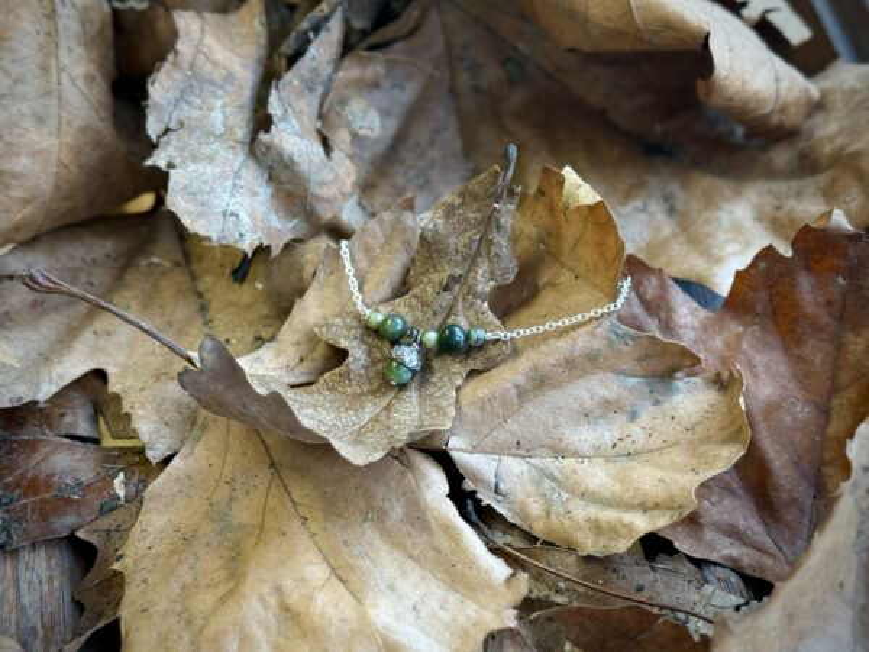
The surface at [414, 342] appears at a camera distance of 11.6 in.
The range from the camera to the brown dry leaf seen at [306, 552] is 10.5 in.
From where the picture was taken, the jewelry on leaf seen at [448, 333] is about 11.6 in away.
The camera sees the surface at [158, 536] at a depth of 10.8 in.
The camera is separated from the surface at [655, 415] by 11.0 in.
Looking through the camera, the surface at [22, 73] is about 11.9 in away.
The vector from the brown dry leaf seen at [306, 552] to the jewelry on leaf seen at [448, 333] has a length of 2.5 in.
